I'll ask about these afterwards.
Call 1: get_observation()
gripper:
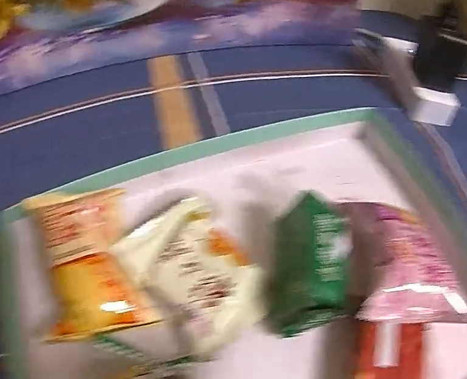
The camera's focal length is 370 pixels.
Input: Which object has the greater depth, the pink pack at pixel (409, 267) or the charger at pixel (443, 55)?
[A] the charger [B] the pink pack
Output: [A] the charger
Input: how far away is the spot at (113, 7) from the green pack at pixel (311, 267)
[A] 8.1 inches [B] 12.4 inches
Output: [B] 12.4 inches
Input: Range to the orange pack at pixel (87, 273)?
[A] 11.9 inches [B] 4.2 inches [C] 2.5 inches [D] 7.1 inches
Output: [D] 7.1 inches
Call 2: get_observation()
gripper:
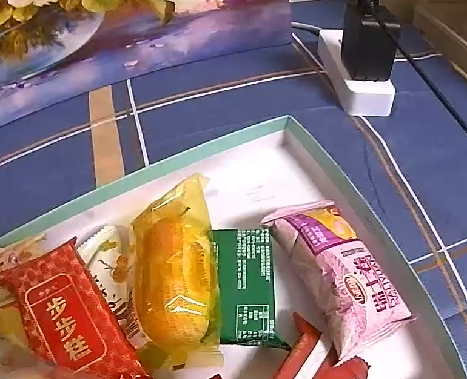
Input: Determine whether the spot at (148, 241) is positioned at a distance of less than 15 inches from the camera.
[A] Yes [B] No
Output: [A] Yes
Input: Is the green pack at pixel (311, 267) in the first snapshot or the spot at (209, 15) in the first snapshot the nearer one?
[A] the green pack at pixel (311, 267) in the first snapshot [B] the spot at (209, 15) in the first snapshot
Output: [A] the green pack at pixel (311, 267) in the first snapshot
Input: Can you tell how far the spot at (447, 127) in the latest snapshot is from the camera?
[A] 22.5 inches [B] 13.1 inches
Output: [B] 13.1 inches
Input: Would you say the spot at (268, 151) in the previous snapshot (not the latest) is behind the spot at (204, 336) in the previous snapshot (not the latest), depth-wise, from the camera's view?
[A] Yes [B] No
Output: [A] Yes
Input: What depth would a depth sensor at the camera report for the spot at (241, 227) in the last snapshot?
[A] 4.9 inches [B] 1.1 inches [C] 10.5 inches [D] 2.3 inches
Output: [C] 10.5 inches
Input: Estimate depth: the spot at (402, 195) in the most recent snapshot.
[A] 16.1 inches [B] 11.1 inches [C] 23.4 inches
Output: [B] 11.1 inches
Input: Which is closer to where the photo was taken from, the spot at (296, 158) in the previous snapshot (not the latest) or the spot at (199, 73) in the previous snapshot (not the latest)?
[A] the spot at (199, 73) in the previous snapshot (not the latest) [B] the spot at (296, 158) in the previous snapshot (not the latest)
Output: [B] the spot at (296, 158) in the previous snapshot (not the latest)
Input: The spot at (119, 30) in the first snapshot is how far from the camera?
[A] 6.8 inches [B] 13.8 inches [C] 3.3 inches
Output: [B] 13.8 inches
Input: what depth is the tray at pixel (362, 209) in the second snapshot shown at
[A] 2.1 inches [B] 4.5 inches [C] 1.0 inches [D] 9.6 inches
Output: [D] 9.6 inches
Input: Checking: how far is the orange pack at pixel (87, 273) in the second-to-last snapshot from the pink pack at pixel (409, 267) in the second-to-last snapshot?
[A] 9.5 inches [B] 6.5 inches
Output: [B] 6.5 inches
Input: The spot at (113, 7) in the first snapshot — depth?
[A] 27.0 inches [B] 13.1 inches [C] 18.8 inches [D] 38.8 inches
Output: [B] 13.1 inches
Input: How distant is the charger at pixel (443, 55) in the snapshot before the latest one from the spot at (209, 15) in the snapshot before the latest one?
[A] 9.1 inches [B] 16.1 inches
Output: [A] 9.1 inches
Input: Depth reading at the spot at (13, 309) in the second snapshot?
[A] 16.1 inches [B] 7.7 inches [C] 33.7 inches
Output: [B] 7.7 inches
